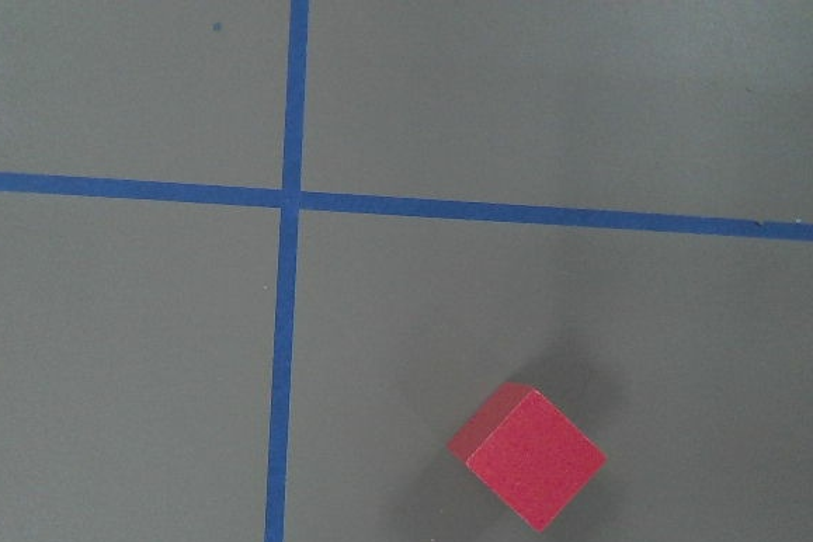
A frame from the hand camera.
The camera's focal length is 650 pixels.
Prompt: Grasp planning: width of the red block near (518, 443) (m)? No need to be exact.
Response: Roughly 0.06 m.

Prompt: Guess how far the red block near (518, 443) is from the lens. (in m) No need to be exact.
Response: Roughly 0.31 m from the viewpoint.

